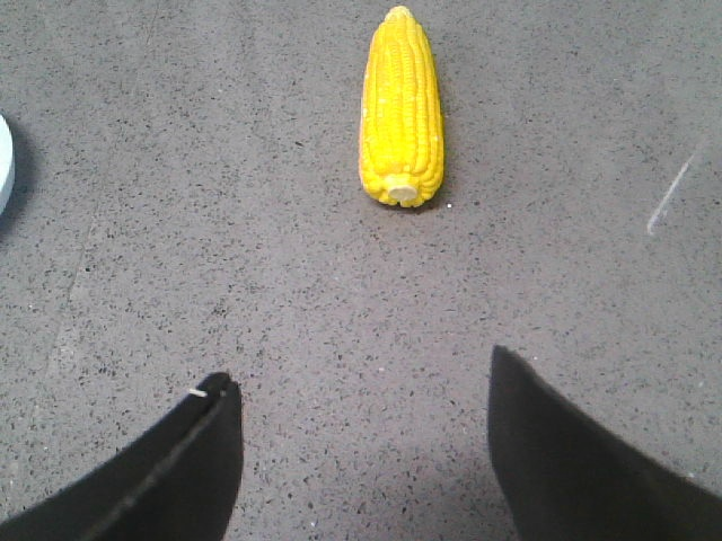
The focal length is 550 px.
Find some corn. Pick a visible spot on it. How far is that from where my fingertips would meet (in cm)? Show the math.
Where the fingertips would meet: at (371, 409), depth ≈ 11.7 cm
Corn: at (402, 124), depth ≈ 32.6 cm
Forward = object depth - fingertip depth = 32.6 - 11.7 = 20.9 cm
Right of the fingertips ≈ 2.3 cm
Down from the fingertips ≈ -11.0 cm
Straight-line distance = √(forward² + right² + down²) = √(20.9² + 2.3² + (-11.0)²) = 23.7 cm
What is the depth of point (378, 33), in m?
0.394
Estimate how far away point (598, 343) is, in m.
0.294
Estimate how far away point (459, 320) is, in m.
0.302
